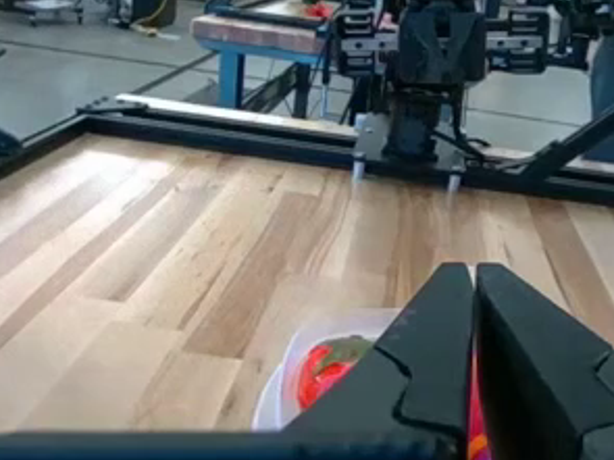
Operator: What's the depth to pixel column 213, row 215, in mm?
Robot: 631 millimetres.
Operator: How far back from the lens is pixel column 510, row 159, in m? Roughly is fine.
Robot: 0.78 metres.
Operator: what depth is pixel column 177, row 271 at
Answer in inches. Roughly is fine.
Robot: 21 inches.
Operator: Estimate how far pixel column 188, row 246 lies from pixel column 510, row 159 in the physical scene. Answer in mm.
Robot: 406 millimetres.
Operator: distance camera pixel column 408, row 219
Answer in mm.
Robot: 653 millimetres.
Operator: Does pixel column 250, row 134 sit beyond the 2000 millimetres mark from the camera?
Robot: No.
